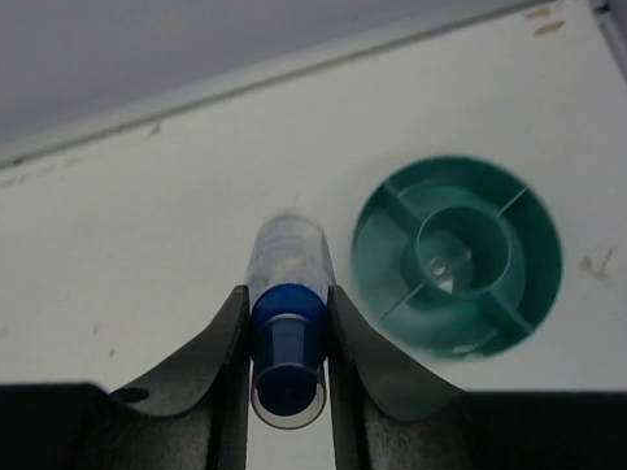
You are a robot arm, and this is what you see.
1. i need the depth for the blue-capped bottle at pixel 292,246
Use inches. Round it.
7
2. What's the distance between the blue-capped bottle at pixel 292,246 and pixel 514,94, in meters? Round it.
0.40
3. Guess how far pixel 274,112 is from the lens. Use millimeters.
499
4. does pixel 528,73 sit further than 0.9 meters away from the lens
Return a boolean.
false
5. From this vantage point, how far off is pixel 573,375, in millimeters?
437
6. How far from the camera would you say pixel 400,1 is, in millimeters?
500
